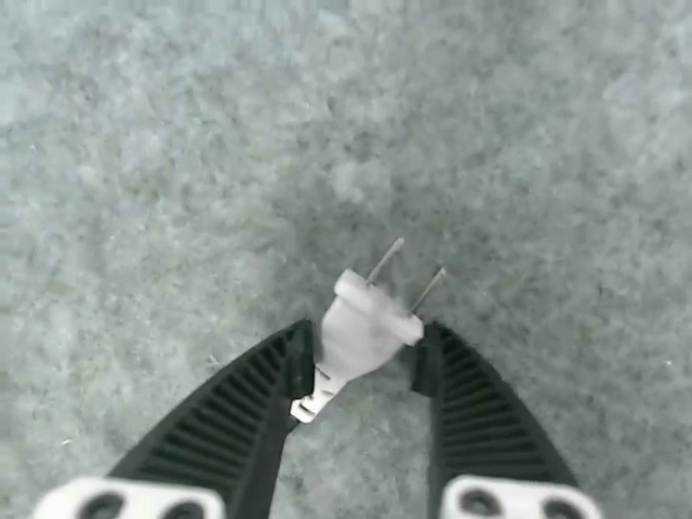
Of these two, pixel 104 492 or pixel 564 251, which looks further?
pixel 564 251

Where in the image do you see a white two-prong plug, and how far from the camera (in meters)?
(367, 311), 0.112 meters

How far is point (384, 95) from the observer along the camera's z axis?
0.125m

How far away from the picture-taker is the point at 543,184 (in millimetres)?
119

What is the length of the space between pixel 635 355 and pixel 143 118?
5.54 inches

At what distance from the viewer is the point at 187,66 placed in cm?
13.5

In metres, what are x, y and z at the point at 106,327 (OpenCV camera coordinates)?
(-0.067, 0.021, 0.140)

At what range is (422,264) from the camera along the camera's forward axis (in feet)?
0.409

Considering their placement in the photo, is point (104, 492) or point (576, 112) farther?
point (576, 112)

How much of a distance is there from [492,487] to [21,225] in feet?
0.469

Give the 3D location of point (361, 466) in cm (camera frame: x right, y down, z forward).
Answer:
(0.5, 5.6, 12.9)

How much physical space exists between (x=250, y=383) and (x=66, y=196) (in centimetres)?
8.4

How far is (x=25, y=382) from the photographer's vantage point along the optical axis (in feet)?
0.475

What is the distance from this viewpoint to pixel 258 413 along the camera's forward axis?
0.096 m

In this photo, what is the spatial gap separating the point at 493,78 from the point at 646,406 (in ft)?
0.284

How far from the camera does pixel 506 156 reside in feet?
0.396

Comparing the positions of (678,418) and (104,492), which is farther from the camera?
(678,418)

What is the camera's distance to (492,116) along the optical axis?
0.397 feet
